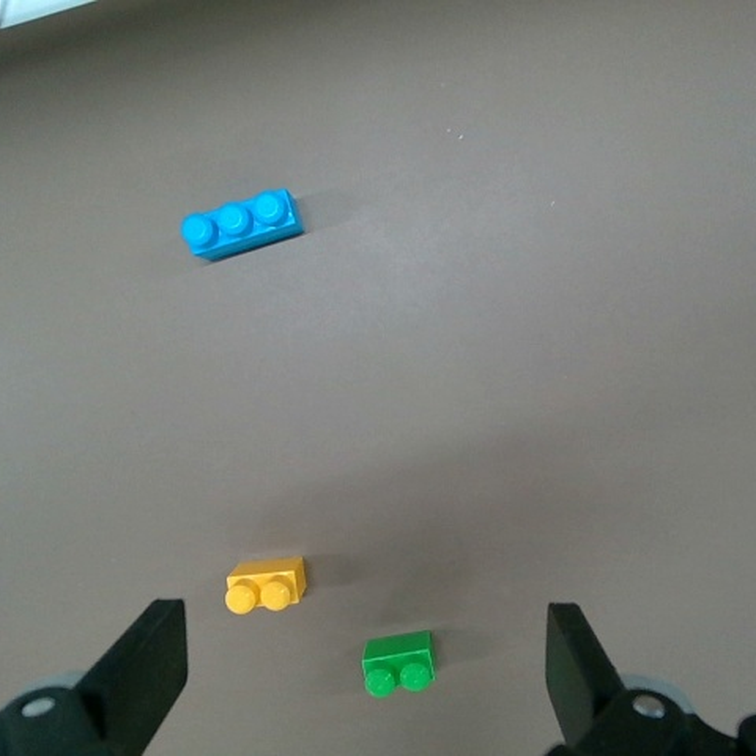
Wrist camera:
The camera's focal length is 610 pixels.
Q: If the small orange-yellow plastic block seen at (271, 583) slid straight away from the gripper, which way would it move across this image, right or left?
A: left
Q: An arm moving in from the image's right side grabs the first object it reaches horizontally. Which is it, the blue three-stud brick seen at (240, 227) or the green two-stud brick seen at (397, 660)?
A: the green two-stud brick
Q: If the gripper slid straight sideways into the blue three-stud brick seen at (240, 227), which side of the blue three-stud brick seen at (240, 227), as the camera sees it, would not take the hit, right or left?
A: left
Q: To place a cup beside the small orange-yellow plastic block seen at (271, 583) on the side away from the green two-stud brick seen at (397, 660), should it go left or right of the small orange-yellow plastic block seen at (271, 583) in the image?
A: left
